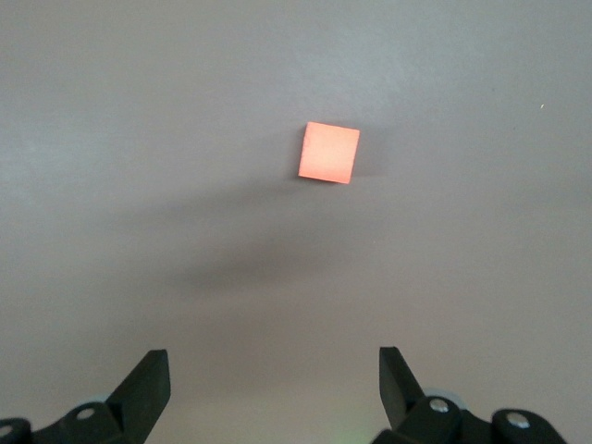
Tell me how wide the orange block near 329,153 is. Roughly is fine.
About 7 cm across.
